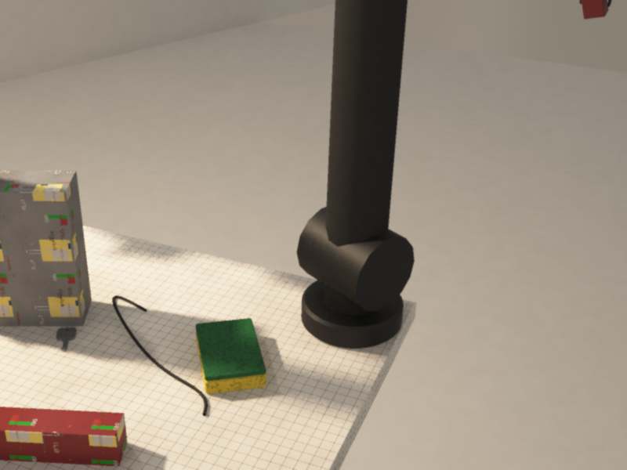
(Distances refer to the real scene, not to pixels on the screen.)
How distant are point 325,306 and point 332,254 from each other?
9.1 cm

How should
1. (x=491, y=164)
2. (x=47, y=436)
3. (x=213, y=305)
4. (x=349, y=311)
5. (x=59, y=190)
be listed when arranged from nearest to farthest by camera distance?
(x=47, y=436) < (x=59, y=190) < (x=349, y=311) < (x=213, y=305) < (x=491, y=164)

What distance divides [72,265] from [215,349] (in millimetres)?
217

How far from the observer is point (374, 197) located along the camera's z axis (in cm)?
105.3

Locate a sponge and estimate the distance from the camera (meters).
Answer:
[230, 356], 1.066 meters

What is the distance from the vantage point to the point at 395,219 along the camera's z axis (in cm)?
334.3

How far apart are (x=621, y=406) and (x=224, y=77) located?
2.99 metres

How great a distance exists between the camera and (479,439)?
2.29m

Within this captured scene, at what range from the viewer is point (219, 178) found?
362.0cm

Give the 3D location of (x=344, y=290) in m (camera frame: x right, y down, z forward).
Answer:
(0.039, 0.070, 1.094)

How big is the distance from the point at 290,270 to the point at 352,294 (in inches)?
75.57

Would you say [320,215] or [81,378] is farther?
[320,215]

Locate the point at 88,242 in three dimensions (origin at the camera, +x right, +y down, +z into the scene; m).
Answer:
(-0.351, 0.012, 1.350)

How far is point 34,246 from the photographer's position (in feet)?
3.58

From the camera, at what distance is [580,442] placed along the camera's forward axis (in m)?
2.29

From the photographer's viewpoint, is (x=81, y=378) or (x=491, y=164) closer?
(x=81, y=378)

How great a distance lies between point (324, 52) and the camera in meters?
5.14

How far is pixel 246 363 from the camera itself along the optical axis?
1.05 metres
